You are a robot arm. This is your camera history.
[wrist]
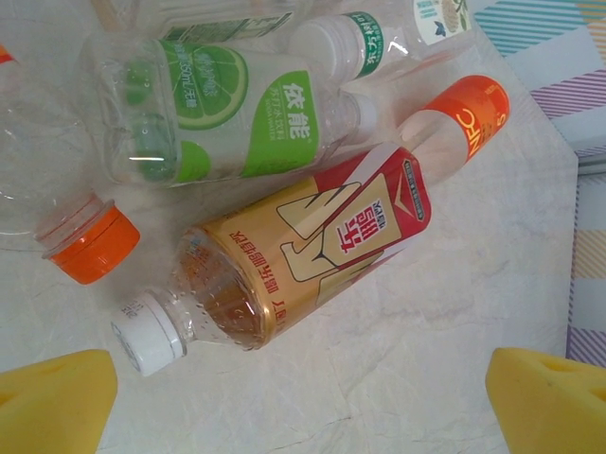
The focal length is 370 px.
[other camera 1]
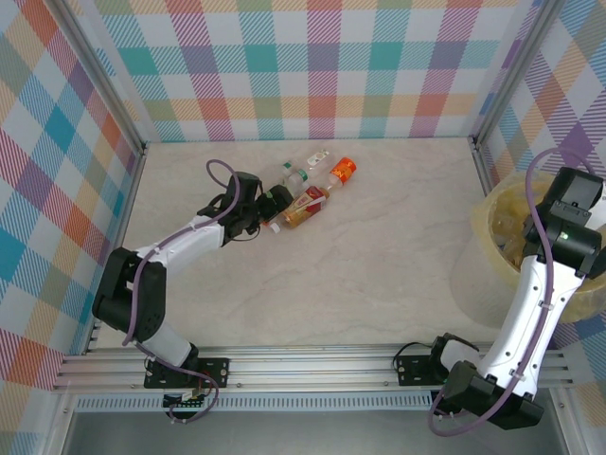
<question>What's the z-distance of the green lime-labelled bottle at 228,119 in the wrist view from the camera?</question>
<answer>About 15.3 centimeters</answer>
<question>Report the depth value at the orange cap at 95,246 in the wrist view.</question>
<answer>About 13.5 centimeters</answer>
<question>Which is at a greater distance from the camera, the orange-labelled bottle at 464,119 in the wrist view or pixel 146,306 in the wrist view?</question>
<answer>The orange-labelled bottle at 464,119 in the wrist view</answer>
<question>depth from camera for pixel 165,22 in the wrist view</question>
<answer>About 15.2 centimeters</answer>
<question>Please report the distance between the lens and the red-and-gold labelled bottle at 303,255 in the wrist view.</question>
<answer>About 16.5 centimeters</answer>
